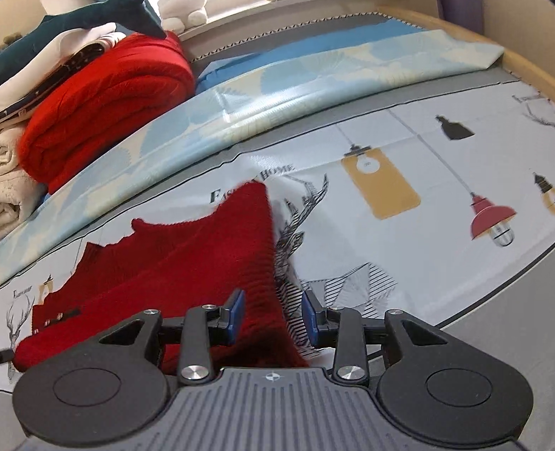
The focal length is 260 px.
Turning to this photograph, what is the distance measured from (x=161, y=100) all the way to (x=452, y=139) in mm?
622

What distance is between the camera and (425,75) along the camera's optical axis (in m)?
0.409

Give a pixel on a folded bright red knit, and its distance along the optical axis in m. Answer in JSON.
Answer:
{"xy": [106, 105], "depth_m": 0.508}

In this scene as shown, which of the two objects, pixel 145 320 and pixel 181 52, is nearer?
pixel 145 320

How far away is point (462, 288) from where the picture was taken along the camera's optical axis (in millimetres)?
192

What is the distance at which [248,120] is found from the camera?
0.431 m

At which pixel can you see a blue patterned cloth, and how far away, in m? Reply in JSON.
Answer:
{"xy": [276, 98], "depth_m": 0.465}

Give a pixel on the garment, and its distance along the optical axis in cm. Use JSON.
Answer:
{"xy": [191, 258], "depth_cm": 22.8}

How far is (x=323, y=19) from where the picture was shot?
0.856 m

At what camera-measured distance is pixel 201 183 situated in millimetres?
387

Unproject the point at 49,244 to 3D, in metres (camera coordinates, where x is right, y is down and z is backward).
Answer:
(-0.523, 0.037, -0.442)

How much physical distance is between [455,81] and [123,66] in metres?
0.729

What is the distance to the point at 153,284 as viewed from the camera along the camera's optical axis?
0.231 metres

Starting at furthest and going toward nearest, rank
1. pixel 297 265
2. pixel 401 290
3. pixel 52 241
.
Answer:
pixel 52 241 > pixel 297 265 > pixel 401 290

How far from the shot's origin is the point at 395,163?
0.303 m

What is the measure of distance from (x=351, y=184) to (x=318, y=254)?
9.9 centimetres

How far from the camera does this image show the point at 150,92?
0.529 metres

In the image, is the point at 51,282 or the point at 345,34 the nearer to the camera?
the point at 51,282

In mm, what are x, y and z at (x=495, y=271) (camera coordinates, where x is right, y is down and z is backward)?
(208, 42, -187)

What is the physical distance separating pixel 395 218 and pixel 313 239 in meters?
0.089
